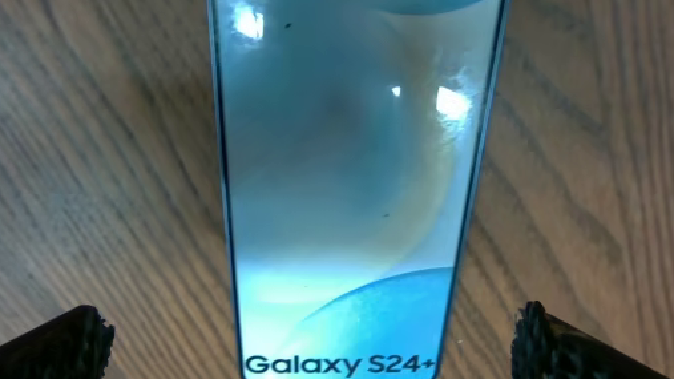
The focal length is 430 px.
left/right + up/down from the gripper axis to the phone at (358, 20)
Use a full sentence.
Aligning the claw with the phone at (358, 20) in gripper coordinates takes 0.5 inches to the right and 2.4 inches up.

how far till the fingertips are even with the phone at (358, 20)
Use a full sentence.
The axial distance from the jaws to the phone at (358, 20) is 1.8 inches.

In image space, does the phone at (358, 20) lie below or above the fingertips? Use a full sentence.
In the image, the phone at (358, 20) is above the fingertips.

